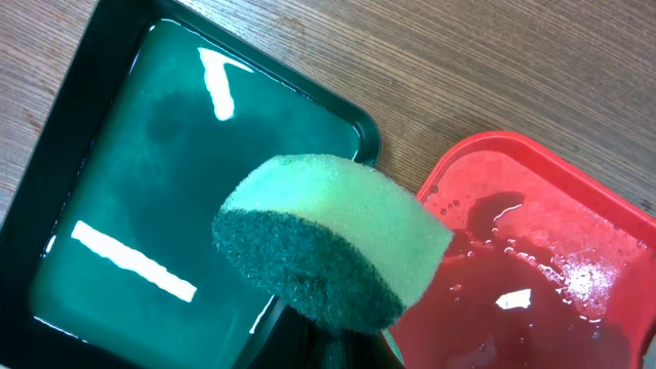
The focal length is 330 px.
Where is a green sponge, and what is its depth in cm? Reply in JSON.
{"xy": [326, 234], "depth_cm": 6.3}
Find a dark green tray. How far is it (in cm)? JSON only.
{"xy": [180, 107], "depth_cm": 23.6}
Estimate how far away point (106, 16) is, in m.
0.197
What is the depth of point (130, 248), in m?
0.252
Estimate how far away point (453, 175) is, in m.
0.245
